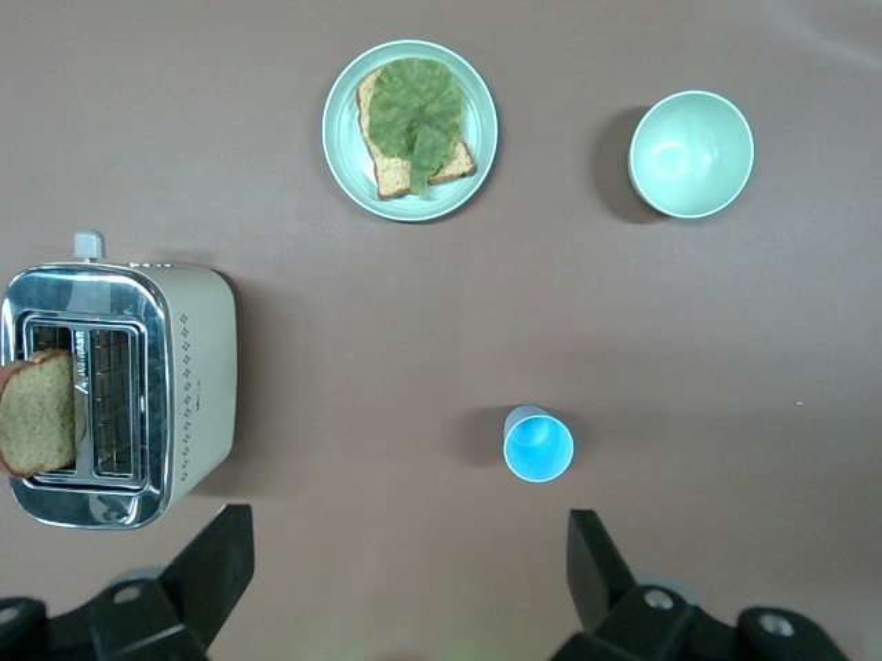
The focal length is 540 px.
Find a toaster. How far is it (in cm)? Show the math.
Location: (148, 329)
Edge pixels: (118, 265), (118, 528)
Size in pixels = 528 − 265 = 263 px
Actual size ≈ 25.3 cm
Depth = focal length × actual size / size in pixels = 540 × 25.3 / 263 = 51.9 cm
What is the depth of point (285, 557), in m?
0.695
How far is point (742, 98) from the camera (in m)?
0.625
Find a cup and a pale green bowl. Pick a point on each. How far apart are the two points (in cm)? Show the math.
Cup: at (538, 441), depth ≈ 64.5 cm
Pale green bowl: at (691, 159), depth ≈ 62.0 cm
Offset across the image ≈ 37.8 cm
Depth offset = 64.5 − 62.0 = 2.5 cm
Straight-line distance = √(offset across the image² + depth offset²) = √(37.8² + 2.5²) = 37.9 cm
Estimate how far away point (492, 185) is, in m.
0.637
